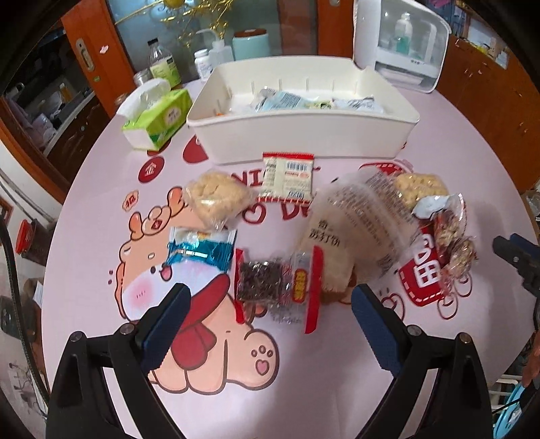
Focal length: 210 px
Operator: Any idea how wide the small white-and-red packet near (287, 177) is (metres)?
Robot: 0.061m
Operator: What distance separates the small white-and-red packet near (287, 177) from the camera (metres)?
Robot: 0.252m
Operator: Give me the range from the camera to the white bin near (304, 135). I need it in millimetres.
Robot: 242mm
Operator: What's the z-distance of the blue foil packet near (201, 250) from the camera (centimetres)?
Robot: 21.3cm
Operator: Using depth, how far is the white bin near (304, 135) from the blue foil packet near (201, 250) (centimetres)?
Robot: 18.5cm
